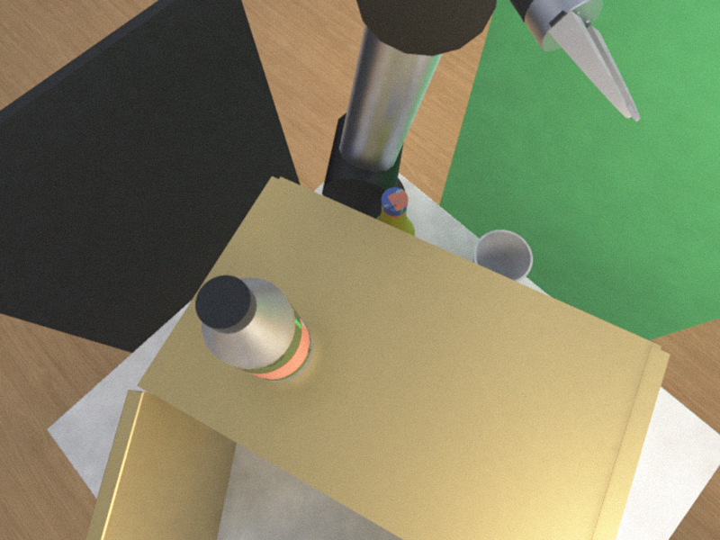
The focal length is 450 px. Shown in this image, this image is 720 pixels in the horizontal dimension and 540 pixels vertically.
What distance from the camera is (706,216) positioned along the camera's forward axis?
32.36 inches

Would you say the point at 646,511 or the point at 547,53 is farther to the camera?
the point at 547,53

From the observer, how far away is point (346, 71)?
6.163 feet

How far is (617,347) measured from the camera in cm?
37.3

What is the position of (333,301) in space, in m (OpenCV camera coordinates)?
(-0.023, 0.027, 0.395)

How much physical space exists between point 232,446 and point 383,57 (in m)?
0.531

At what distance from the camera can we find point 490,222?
55.60 inches

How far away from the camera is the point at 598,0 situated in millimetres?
467

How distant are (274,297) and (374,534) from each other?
473 millimetres

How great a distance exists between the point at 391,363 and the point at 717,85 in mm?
665

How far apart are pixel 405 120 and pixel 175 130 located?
56.3 cm

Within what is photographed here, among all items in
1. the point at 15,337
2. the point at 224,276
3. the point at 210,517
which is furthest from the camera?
the point at 15,337

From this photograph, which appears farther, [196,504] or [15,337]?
[15,337]

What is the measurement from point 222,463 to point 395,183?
440 mm

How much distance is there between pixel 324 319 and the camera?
1.278 feet

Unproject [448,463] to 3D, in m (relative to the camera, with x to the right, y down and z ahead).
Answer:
(0.069, 0.151, 0.348)

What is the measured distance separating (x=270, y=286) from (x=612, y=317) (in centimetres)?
127.6

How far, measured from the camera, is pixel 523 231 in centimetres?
130.9

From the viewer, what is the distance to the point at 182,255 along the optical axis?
1160 mm

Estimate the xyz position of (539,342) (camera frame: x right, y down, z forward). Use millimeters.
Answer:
(151, 61, 376)

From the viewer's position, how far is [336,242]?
1.356 feet

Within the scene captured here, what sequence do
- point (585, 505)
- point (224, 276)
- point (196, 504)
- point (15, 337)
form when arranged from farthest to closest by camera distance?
point (15, 337)
point (196, 504)
point (585, 505)
point (224, 276)

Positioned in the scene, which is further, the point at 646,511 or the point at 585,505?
the point at 646,511
